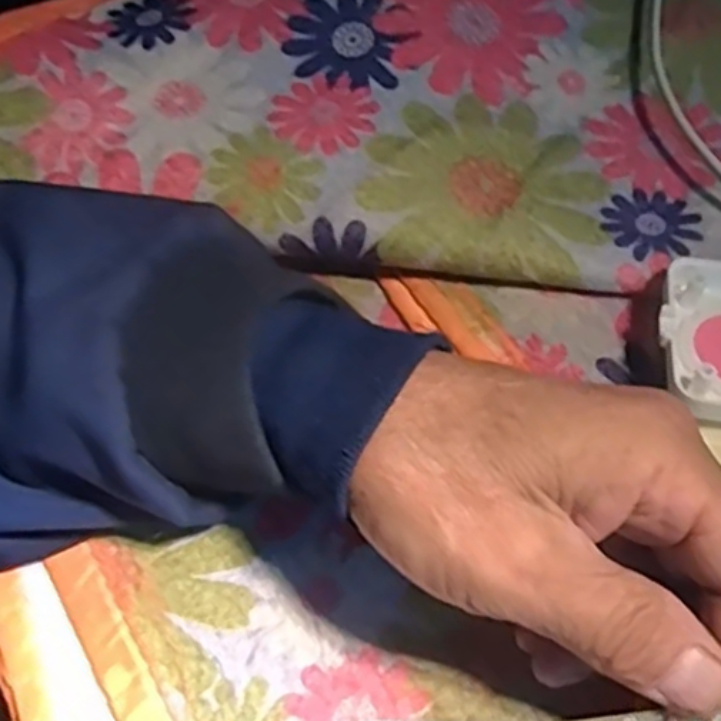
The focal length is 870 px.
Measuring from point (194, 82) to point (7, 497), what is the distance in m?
0.167

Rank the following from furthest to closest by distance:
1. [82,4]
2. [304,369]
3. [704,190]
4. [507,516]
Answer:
1. [82,4]
2. [704,190]
3. [304,369]
4. [507,516]

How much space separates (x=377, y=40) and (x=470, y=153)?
6.2cm

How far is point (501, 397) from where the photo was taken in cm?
21.2

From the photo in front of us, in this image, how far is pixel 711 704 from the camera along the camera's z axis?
0.199m

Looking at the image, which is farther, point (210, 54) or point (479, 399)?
point (210, 54)

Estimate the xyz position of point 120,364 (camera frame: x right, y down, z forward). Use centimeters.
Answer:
(-6.1, 0.1, 22.8)

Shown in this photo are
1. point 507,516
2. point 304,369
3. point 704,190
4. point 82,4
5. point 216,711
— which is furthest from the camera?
point 82,4

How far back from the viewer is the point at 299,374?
0.715 feet

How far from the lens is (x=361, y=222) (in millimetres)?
306

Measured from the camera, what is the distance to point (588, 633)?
0.652ft

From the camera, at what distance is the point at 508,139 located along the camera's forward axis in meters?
0.326

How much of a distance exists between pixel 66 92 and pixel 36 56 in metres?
0.019

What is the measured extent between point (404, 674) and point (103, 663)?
9.2 centimetres

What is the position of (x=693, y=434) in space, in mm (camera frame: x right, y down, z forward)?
(81, 18, 205)

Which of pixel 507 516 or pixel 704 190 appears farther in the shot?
pixel 704 190

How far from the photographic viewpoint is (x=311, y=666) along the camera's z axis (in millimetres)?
267

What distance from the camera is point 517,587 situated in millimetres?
195

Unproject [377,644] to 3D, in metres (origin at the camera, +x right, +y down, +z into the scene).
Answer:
(0.006, 0.088, 0.270)

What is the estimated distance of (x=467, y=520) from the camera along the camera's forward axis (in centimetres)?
19.9

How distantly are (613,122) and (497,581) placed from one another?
0.698ft

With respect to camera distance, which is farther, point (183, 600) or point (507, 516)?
point (183, 600)

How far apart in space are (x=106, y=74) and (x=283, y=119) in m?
0.067
